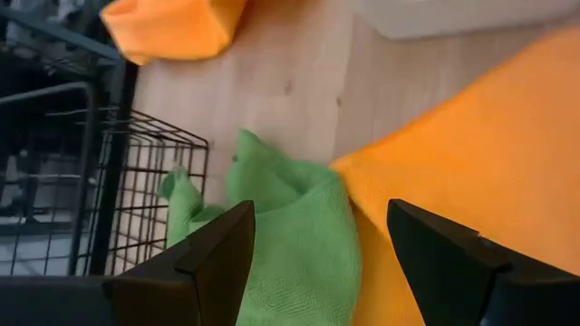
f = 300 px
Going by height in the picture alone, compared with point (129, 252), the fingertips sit higher.
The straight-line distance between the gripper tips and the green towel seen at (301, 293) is 9cm.
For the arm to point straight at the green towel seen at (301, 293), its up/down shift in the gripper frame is 8cm down.
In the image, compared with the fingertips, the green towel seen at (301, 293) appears lower.
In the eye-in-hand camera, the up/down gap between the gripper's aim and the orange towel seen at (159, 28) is 9cm up.
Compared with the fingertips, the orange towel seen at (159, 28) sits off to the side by 15cm to the left.
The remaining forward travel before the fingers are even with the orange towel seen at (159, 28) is 24cm.
